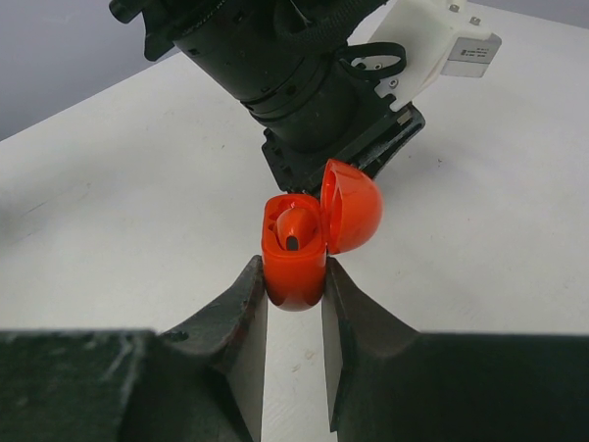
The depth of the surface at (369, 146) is 242 mm.
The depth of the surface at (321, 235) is 118 mm.
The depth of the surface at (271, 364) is 266 mm.
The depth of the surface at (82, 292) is 342 mm.
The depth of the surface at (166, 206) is 394 mm.
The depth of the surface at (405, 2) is 223 mm.
